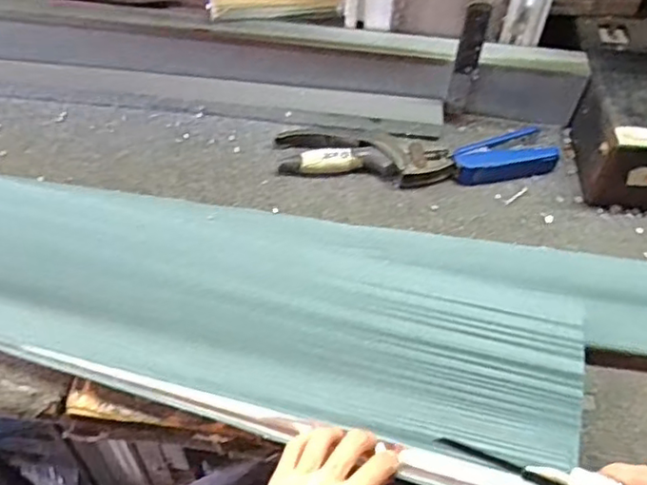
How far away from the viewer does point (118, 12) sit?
0.691 meters

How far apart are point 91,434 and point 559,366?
1.181 feet

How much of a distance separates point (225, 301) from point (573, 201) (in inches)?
14.66

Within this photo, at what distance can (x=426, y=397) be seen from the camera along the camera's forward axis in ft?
1.539

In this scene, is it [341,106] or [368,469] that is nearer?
[368,469]

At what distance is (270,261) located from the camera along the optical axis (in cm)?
52.0

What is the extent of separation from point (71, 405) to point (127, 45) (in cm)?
41.0

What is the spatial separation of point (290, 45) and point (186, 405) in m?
0.408

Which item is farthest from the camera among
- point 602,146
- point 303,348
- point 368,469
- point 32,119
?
point 32,119

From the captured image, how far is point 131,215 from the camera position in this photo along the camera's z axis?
55.3 centimetres

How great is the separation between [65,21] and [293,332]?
46.7 centimetres

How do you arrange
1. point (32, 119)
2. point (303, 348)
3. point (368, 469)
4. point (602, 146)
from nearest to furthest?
point (368, 469) < point (303, 348) < point (602, 146) < point (32, 119)

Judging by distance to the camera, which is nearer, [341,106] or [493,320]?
[493,320]

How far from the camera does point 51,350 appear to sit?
487mm

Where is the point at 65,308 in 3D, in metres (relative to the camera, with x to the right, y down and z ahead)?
(-0.206, 0.053, 0.505)

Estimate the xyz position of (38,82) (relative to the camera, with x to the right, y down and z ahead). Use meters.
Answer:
(-0.320, -0.180, 0.712)

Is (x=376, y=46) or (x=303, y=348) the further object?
(x=376, y=46)

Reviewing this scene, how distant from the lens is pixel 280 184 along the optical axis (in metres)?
0.634

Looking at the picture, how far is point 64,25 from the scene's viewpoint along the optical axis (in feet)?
2.321

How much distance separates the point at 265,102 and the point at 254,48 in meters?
0.058

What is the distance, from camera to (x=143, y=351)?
48.2cm

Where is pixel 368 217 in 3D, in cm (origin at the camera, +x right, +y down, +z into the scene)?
(4.4, -2.5, 62.2)

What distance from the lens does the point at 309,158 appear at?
2.089ft
